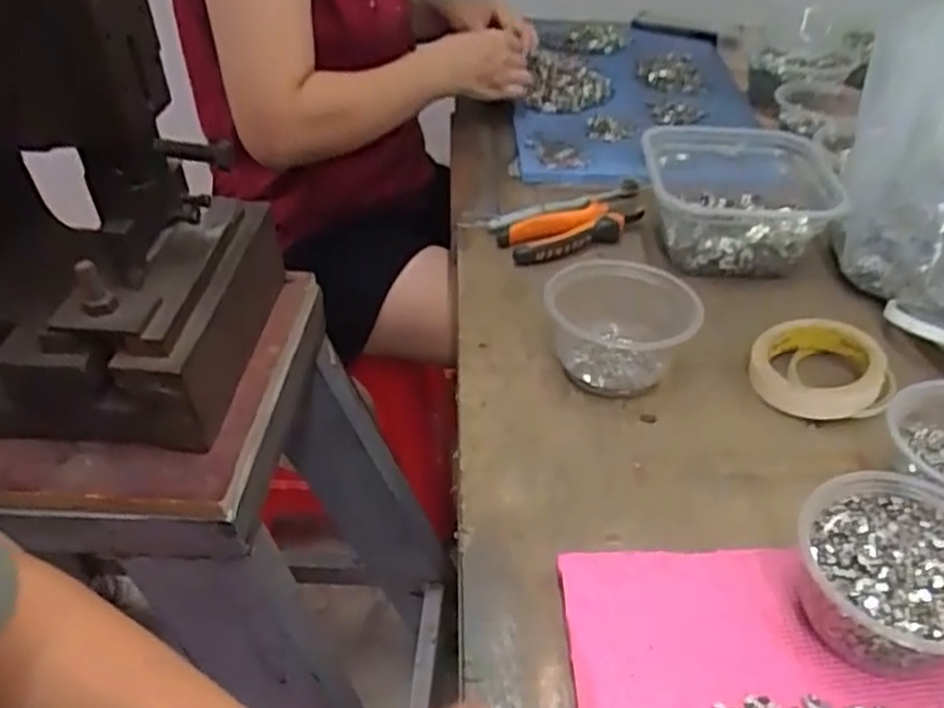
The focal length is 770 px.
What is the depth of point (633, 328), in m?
0.560
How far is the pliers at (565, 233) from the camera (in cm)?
73.5
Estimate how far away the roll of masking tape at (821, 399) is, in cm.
60.8
